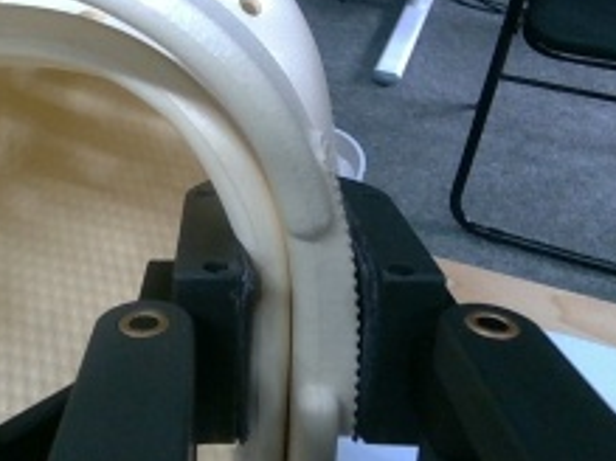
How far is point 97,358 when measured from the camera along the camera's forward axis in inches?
2.55

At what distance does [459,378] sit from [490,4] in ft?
6.200

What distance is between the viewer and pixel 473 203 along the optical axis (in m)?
1.309

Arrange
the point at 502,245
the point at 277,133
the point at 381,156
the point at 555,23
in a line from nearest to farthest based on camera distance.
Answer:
the point at 277,133
the point at 555,23
the point at 502,245
the point at 381,156

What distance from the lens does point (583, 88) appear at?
151.7cm

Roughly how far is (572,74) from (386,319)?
5.377 ft

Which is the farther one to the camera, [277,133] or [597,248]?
[597,248]

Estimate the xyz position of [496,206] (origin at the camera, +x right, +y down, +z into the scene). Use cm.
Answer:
(37.5, -5.1, 130.5)

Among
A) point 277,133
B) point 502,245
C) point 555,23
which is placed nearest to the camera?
point 277,133

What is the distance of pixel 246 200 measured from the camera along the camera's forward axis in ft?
0.276

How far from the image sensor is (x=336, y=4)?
1.793 metres

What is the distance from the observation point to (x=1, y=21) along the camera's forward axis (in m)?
0.076

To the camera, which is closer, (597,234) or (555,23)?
(555,23)

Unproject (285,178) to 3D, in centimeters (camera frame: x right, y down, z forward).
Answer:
(-0.3, -0.7, 8.0)

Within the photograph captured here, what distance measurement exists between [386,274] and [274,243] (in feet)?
0.052

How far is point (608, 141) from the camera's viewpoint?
1441 millimetres

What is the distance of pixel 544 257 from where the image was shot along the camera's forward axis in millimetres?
1234

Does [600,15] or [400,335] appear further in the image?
[600,15]

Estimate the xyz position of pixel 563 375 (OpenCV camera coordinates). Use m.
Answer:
(0.026, 0.015, 0.069)

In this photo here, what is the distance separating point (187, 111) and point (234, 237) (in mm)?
19

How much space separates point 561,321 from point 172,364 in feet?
1.289

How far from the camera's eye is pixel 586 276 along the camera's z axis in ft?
3.959

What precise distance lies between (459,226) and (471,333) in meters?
1.226
